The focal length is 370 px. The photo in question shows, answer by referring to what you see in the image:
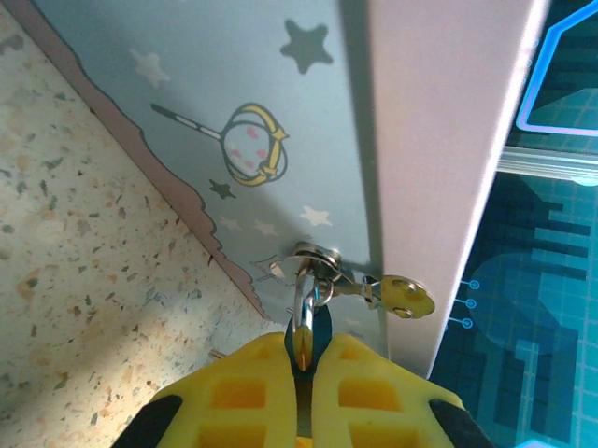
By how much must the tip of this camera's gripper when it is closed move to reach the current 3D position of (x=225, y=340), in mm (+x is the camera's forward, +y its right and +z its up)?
(48, -30, -11)

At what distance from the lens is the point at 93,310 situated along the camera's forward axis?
84mm

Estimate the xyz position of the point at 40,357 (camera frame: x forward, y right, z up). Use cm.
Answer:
(7.4, -5.3, -2.8)

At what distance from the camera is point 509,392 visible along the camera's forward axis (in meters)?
0.59

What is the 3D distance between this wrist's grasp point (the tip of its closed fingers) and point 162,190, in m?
0.06

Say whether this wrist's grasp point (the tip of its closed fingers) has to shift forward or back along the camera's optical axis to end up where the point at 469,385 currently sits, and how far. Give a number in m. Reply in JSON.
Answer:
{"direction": "forward", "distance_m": 0.515}

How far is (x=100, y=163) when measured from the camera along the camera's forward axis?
3.08 inches

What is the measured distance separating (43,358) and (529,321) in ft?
2.38

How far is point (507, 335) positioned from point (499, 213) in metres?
0.23

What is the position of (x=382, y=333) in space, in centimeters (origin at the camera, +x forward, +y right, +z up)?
(12.7, 2.9, -3.9)

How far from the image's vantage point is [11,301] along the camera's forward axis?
67 mm

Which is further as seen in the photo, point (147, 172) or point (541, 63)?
point (541, 63)

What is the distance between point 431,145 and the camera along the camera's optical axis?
0.05m

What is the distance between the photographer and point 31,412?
2.94 inches

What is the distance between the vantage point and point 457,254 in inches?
2.73

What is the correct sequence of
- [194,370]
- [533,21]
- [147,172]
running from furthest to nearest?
[194,370] → [147,172] → [533,21]

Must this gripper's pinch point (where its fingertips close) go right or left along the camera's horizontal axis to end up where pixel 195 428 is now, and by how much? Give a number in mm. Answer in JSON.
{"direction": "left", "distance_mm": 17}

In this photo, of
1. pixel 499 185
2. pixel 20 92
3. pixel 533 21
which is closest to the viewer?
pixel 533 21

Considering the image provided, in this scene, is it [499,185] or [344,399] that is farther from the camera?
[499,185]

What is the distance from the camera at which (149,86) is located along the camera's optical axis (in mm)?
65

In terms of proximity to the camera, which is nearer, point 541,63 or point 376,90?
point 376,90

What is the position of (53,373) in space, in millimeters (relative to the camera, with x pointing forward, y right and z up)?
(78, -53, -33)

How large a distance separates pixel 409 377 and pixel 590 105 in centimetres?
72.1

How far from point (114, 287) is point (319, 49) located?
0.241 feet

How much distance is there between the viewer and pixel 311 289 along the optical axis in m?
0.09

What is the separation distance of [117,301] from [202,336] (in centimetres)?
4.3

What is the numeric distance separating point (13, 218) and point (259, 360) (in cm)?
5.4
